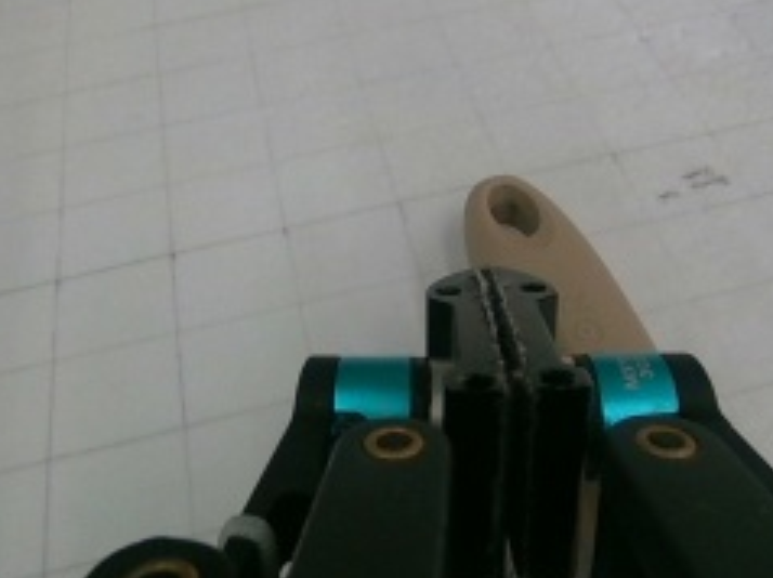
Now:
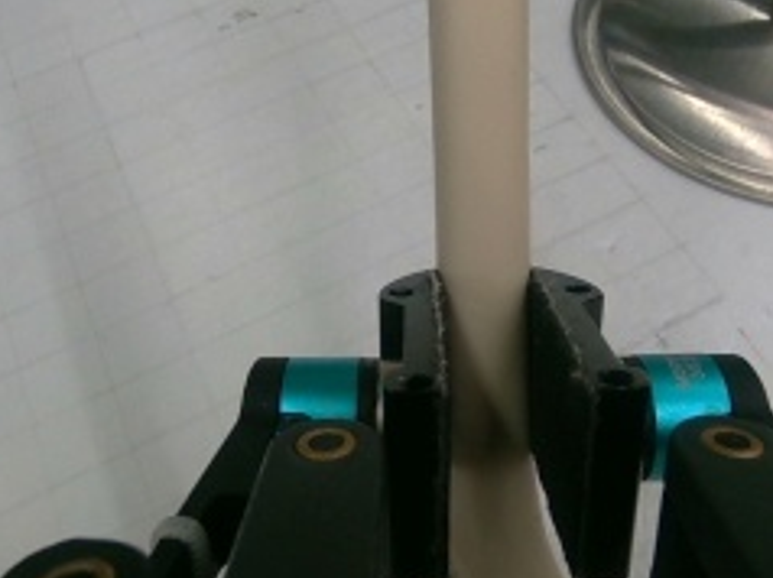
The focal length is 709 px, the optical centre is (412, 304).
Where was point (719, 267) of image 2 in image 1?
out of view
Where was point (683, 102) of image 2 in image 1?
out of view
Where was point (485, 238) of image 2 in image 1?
moved
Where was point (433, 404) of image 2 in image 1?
on the gripper
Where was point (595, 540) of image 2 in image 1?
on the gripper
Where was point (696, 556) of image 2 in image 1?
on the gripper
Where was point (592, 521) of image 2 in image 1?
on the gripper
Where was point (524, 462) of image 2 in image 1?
moved
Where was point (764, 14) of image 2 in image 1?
out of view
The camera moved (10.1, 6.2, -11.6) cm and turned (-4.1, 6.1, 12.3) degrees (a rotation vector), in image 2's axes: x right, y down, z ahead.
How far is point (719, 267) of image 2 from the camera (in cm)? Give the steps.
Match in image 1: out of view, so can't triangulate
Depth ≈ 20.5 cm
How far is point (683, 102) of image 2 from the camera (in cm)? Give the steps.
Match in image 1: out of view, so can't triangulate
Depth ≈ 22.9 cm
